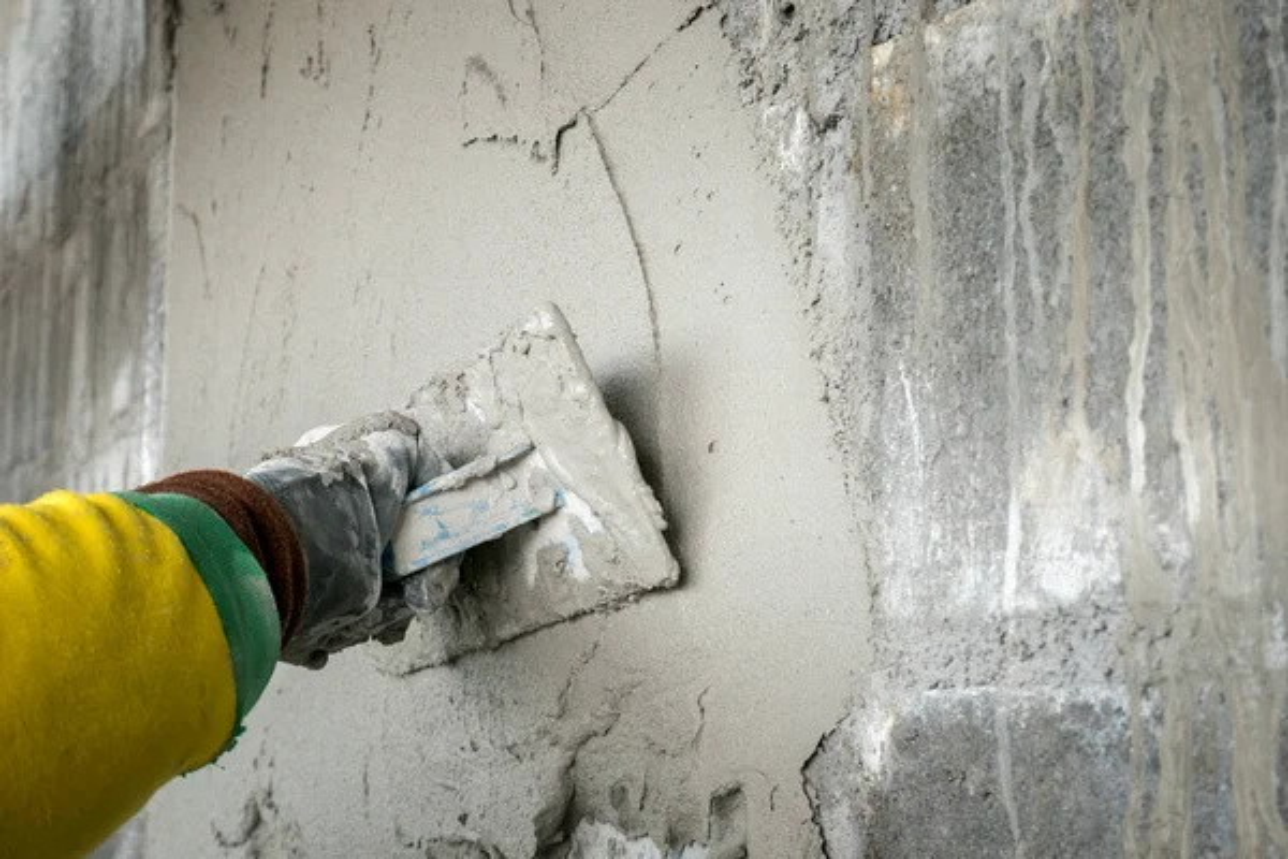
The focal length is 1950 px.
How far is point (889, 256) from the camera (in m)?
0.79
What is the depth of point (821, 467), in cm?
81.1
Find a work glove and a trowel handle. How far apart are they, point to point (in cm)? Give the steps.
Work glove: pixel (348, 525), depth ≈ 84.9 cm
Trowel handle: pixel (473, 507), depth ≈ 87.2 cm
Gap in the image plane ≈ 5.3 cm
Depth gap = 87.2 − 84.9 = 2.3 cm
Straight-line distance = √(gap in the image plane² + depth gap²) = √(5.3² + 2.3²) = 5.8 cm
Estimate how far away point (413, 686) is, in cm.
99.4
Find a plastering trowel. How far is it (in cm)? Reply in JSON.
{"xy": [522, 503], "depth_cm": 86.9}
